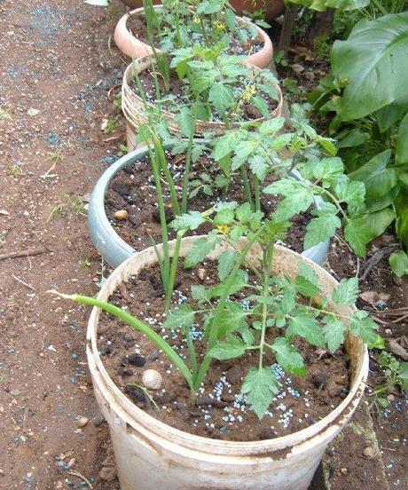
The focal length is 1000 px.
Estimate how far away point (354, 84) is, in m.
1.676
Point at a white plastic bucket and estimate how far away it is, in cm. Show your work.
Position in the image: (201, 454)
Opposite edges: (103, 412), (345, 422)
Size in pixels = √((345 − 103)² + (422 − 412)²) = 242 px
Actual size ≈ 27.1 cm
Distance = focal length × actual size / size in pixels = 1000 × 27.1 / 242 = 112.0 cm
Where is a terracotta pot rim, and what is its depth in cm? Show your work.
Position in the image: (143, 47)
Opposite edges: (114, 35), (272, 49)
Size in pixels = √((272 − 114)² + (49 − 35)²) = 159 px
Actual size ≈ 29.7 cm
Distance = focal length × actual size / size in pixels = 1000 × 29.7 / 159 = 186.8 cm
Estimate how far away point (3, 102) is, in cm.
205.4
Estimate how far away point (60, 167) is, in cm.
191.7
